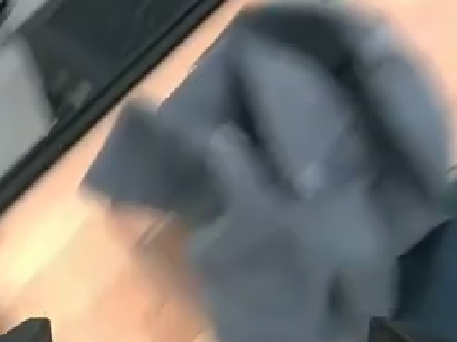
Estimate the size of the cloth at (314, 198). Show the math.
Physical size ≈ 17.8 cm
Endpoints: (199, 62), (394, 292)
Size in the image = √((394 − 199)² + (292 − 62)²) = 302 px
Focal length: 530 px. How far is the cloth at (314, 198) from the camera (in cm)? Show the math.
Distance from the camera = focal length × physical size ÷ size in the image = 530 × 17.8 ÷ 302 = 31.2 cm
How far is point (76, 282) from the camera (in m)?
0.47
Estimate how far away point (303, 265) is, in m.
0.27
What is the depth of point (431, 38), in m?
0.57
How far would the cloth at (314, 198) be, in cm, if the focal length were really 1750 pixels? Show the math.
Distance from the camera = focal length × physical size ÷ size in the image = 1750 × 17.8 ÷ 302 = 103.1 cm
